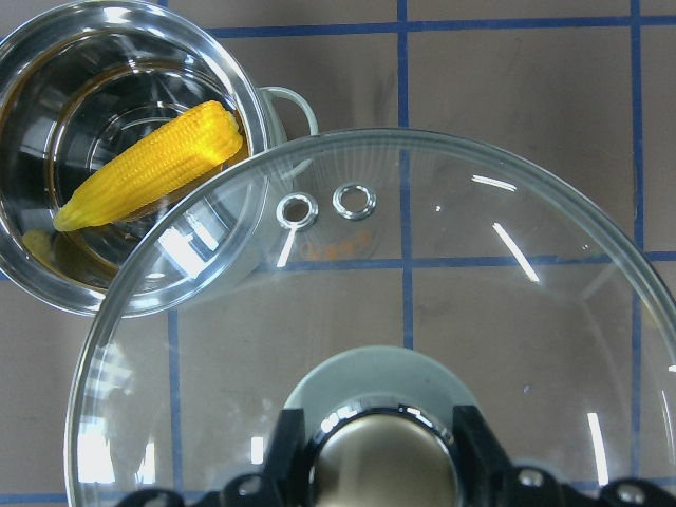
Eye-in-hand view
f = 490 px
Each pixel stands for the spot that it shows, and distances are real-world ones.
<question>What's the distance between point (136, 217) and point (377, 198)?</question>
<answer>28.8 centimetres</answer>
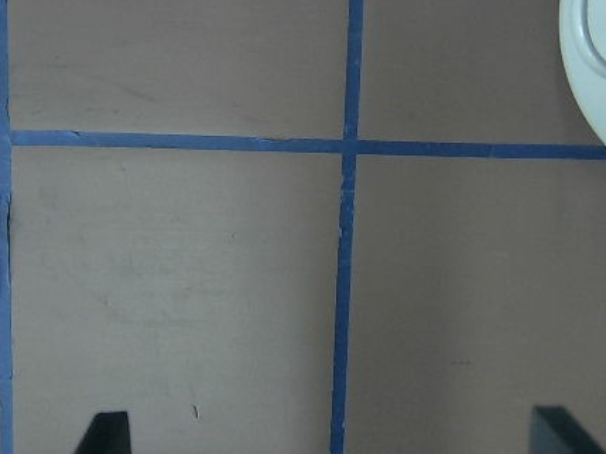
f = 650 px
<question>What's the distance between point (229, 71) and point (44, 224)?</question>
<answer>16.6 centimetres</answer>
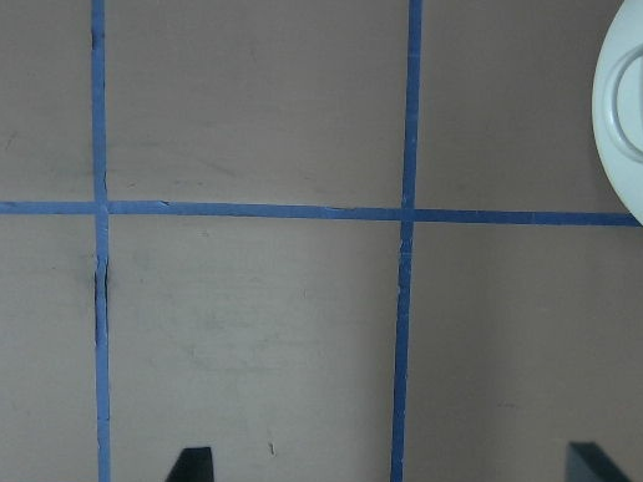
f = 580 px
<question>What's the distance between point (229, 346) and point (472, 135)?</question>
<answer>25.1 centimetres</answer>
